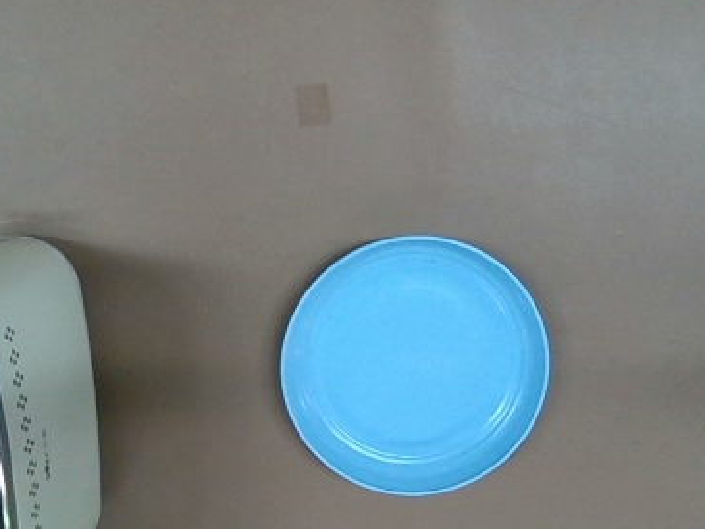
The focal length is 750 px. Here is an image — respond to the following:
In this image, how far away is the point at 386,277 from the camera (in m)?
0.555

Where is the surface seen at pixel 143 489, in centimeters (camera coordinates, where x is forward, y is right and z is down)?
(57.6, -16.4, 17.7)

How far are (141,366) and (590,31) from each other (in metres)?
0.414

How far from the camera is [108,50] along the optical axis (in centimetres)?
52.9

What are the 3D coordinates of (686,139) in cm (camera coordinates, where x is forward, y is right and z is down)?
(56.3, 24.8, -9.3)

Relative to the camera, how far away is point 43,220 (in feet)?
1.780

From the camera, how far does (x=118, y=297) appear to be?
0.554 metres

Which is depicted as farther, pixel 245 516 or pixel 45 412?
pixel 245 516

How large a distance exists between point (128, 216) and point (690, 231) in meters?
0.422

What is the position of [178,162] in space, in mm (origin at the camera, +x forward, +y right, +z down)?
(543, -128, -74)

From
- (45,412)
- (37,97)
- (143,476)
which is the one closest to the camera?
(45,412)

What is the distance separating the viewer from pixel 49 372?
1.490 feet

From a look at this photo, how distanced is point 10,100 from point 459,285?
0.354 m

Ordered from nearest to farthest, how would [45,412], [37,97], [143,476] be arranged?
[45,412]
[37,97]
[143,476]

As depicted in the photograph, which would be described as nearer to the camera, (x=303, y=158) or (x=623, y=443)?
(x=303, y=158)

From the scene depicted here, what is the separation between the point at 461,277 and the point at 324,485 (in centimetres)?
19.5

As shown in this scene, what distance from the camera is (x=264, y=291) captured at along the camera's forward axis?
56.0 cm

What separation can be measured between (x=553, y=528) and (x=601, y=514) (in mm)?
40

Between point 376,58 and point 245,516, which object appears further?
point 245,516

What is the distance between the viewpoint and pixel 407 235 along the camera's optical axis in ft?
1.837

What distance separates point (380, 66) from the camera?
54.1 cm

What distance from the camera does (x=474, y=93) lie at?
54.8 centimetres

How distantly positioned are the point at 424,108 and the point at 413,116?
1.0 centimetres
